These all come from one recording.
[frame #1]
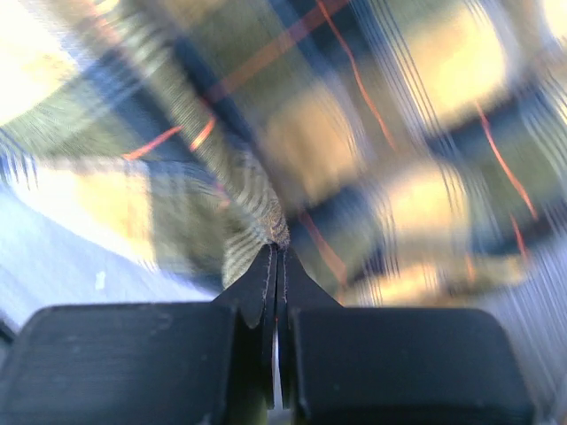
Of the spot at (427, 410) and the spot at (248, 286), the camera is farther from the spot at (248, 286).
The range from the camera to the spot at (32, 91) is 217 mm.
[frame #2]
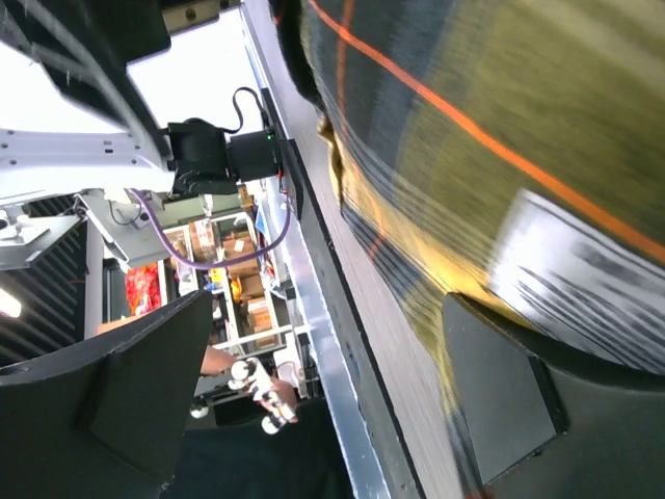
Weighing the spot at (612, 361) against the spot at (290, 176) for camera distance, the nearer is the spot at (612, 361).
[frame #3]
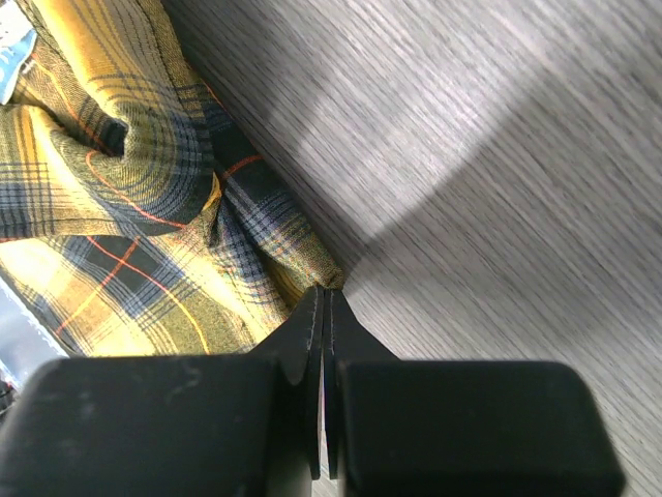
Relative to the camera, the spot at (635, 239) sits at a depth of 103 mm.
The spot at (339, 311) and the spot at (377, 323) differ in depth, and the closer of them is the spot at (339, 311).
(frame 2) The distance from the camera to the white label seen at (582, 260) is 80 mm.
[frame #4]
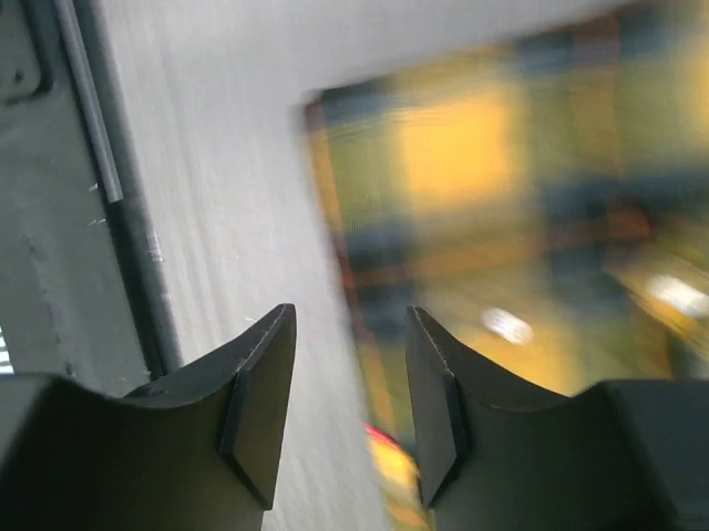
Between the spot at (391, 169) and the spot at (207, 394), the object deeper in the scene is the spot at (391, 169).
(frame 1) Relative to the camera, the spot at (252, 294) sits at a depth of 91 mm.
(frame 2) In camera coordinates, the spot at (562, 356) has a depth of 85 mm.
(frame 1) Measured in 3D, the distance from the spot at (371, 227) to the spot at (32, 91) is 238 mm.
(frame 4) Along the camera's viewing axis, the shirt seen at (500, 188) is 193 mm out.
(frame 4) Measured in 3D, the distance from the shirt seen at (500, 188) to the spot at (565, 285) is 53 mm.
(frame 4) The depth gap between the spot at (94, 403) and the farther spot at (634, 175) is 143 mm.
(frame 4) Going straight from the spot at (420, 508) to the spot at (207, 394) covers 198 mm.
